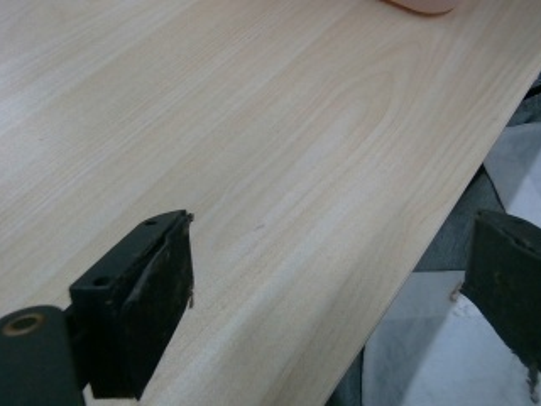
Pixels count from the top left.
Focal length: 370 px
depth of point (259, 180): 0.161 metres
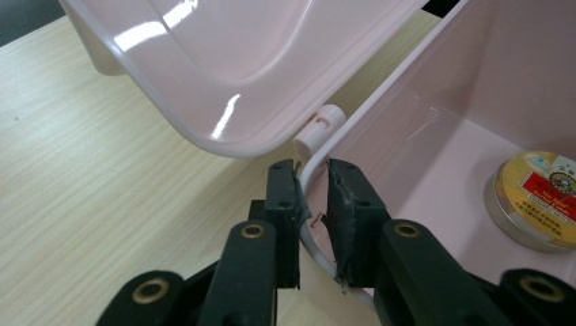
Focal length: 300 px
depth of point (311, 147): 0.119 metres
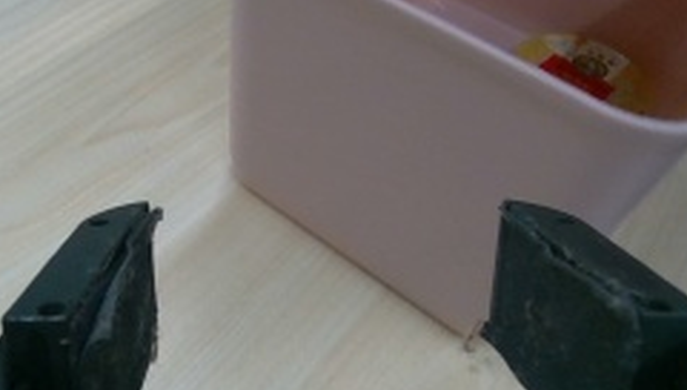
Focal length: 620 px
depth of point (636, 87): 0.333 metres
